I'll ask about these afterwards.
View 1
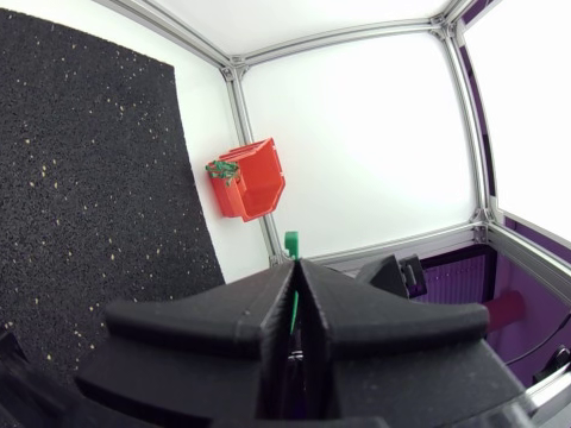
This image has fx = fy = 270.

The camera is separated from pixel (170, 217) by 41.3 cm.
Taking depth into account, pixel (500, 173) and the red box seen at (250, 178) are 77.8 cm apart.
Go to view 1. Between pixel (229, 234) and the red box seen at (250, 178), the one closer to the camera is pixel (229, 234).
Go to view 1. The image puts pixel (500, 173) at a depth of 63.5 cm.
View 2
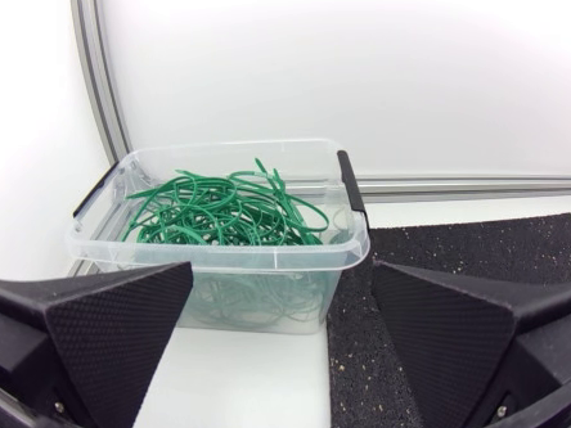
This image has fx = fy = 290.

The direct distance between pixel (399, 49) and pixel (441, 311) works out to 46.3 cm.
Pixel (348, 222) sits 23.9 cm from the camera.
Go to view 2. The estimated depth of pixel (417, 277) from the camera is 7.7 cm.
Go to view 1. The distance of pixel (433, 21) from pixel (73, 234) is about 103.6 cm.
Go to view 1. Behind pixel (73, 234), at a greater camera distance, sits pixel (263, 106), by 60.5 cm.
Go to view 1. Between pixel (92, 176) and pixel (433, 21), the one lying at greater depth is pixel (433, 21).
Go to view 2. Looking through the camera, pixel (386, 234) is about 44.6 cm away.
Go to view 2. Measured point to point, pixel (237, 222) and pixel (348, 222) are 12.1 cm apart.
